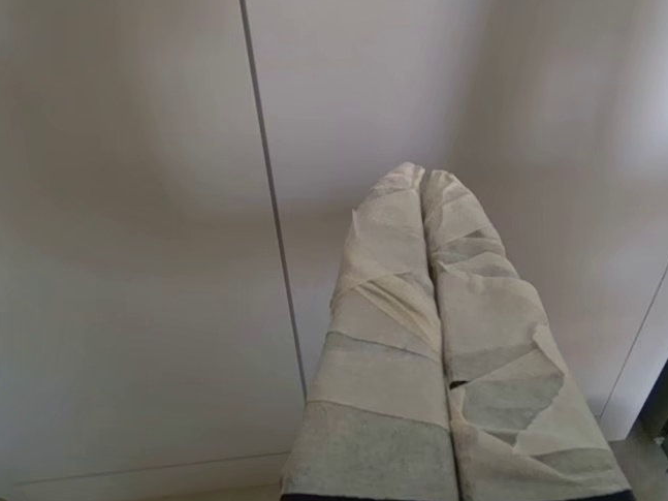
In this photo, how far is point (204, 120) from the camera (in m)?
0.590

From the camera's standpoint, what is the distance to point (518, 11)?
0.547 metres

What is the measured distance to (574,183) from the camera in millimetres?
697

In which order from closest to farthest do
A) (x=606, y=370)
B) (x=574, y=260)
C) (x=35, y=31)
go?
(x=35, y=31) < (x=574, y=260) < (x=606, y=370)

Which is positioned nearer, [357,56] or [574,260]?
[357,56]

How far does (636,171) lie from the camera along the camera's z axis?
69.7 centimetres

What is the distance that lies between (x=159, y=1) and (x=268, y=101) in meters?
0.121

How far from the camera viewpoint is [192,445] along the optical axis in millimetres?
1003

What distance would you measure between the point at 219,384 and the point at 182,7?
20.40 inches

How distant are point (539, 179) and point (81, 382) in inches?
23.19

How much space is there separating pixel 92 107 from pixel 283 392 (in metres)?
0.486

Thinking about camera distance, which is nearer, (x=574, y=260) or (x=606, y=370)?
(x=574, y=260)

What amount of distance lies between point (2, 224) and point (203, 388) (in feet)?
1.145

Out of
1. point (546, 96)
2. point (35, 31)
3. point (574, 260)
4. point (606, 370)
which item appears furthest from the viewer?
point (606, 370)

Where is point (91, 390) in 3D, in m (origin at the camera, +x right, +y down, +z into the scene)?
(-0.300, 0.173, 0.862)

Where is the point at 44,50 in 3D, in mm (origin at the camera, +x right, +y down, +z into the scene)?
(-222, -154, 527)

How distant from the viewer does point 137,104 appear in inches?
22.50

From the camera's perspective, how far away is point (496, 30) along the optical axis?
0.556m

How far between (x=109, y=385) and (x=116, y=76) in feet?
1.466

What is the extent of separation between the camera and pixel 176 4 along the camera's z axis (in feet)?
1.680

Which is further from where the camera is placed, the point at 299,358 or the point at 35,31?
the point at 299,358

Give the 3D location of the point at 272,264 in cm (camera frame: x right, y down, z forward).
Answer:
(-6.7, 1.4, 73.6)

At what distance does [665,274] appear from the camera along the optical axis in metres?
0.832
